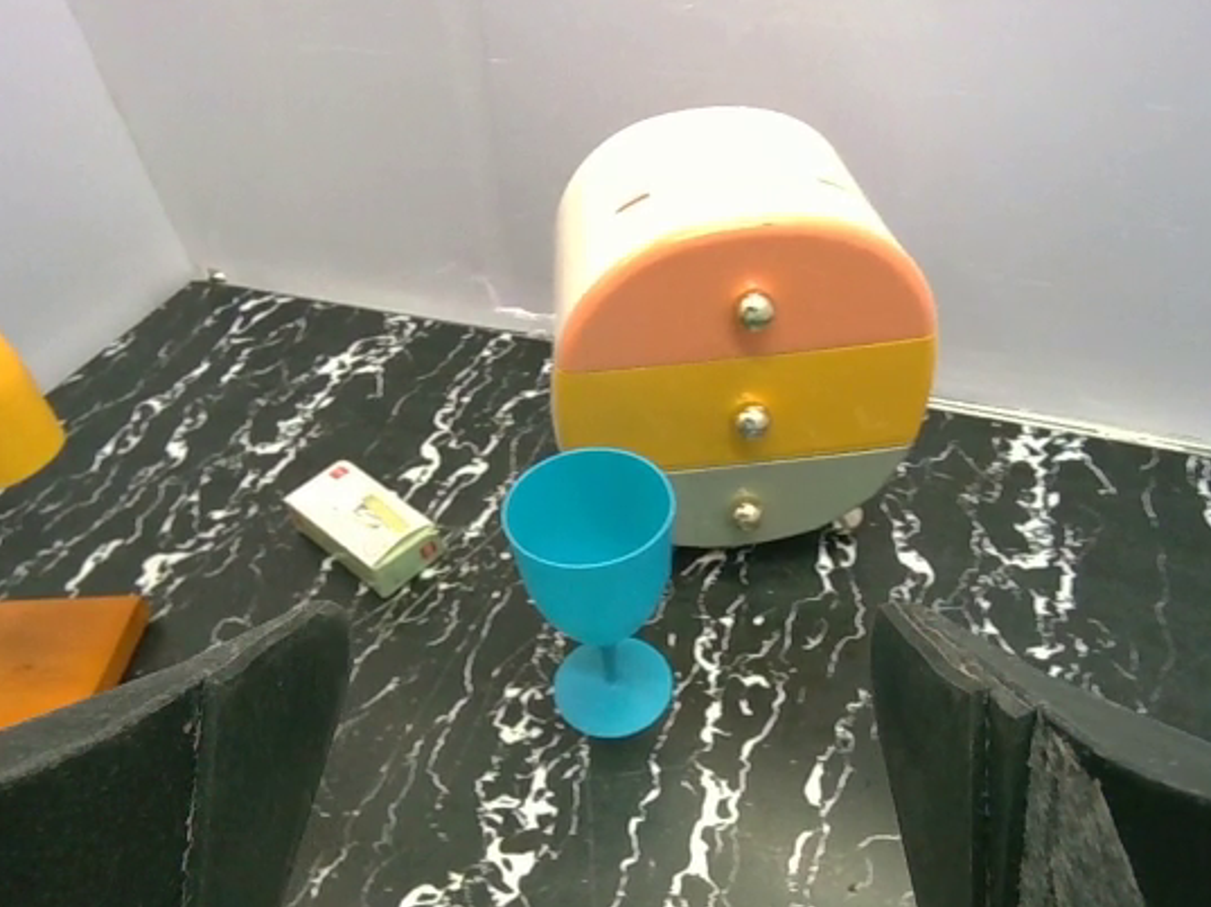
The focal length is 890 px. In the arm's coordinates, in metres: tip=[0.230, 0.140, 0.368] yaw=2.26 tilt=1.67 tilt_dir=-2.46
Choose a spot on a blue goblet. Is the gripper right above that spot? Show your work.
Blue goblet: at (591, 511)
Spot straight below the gripper: below the picture
Gap right in the picture ≈ -0.035 m
Gap up in the picture ≈ 0.253 m
Picture right, in the arm's axes = (cos(yaw), sin(yaw)) = (cos(2.26), sin(2.26)) = (-0.636, 0.772)
Picture up, in the arm's axes = (-sin(yaw), cos(yaw)) = (-0.772, -0.636)
Move = gap right × picture right + gap up × picture up = -0.035 × (-0.636, 0.772) + 0.253 × (-0.772, -0.636) = (-0.173, -0.188) m
Target = tip + move = (0.230, 0.140) + (-0.173, -0.188) = (0.057, -0.048) m
Length of the move = √((-0.173)² + (-0.188)²) = 0.255 m
Lined up (within 0.02 m)? 0.255 ≥ 0.02, so no
